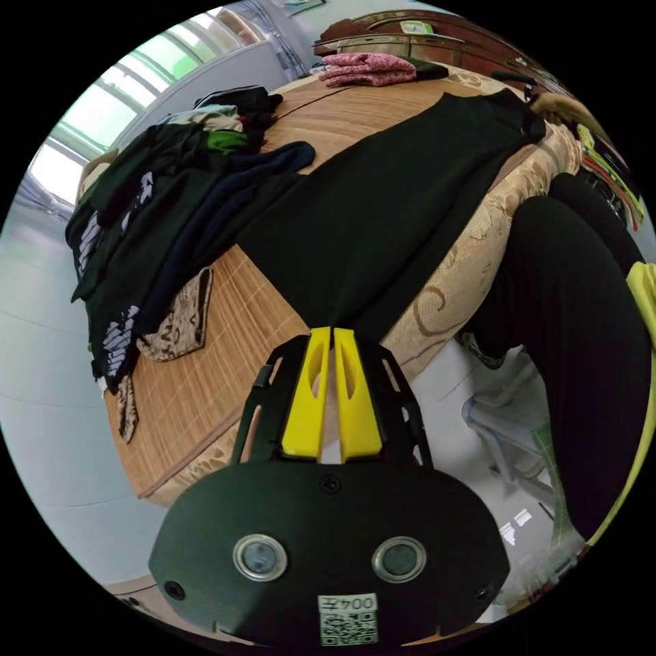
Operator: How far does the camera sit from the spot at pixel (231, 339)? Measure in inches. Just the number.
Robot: 14
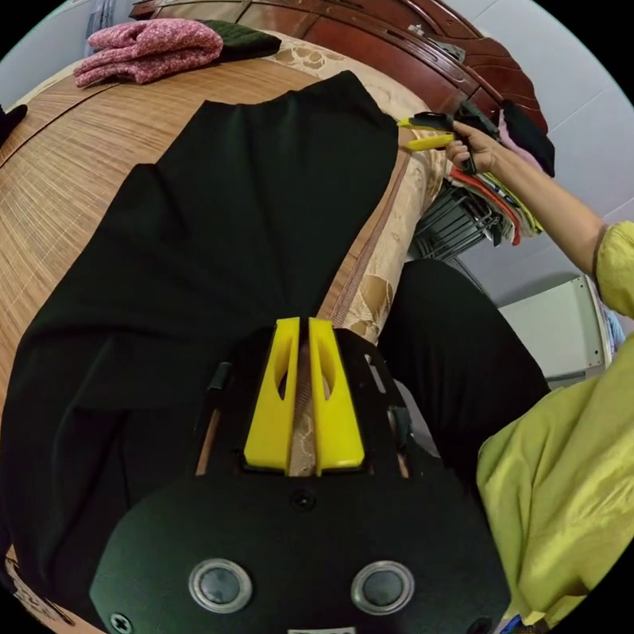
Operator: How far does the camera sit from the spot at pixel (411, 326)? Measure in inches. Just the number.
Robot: 18
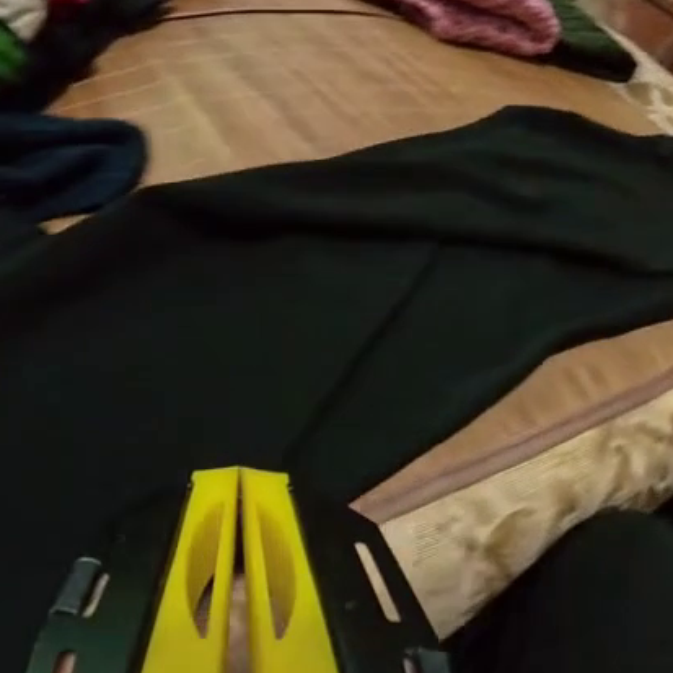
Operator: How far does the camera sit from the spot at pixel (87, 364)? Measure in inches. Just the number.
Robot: 13
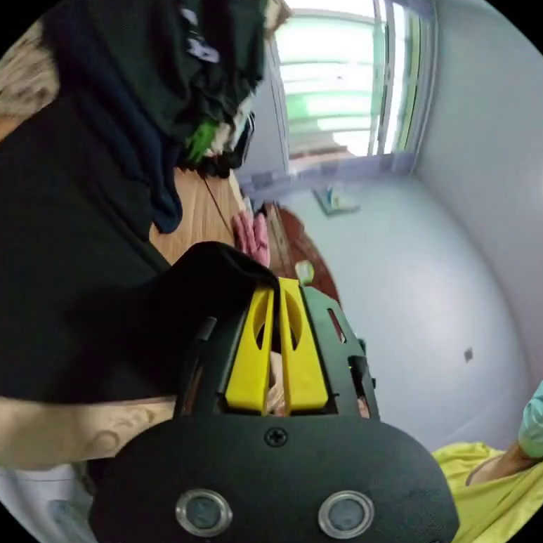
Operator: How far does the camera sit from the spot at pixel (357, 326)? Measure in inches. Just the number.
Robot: 72
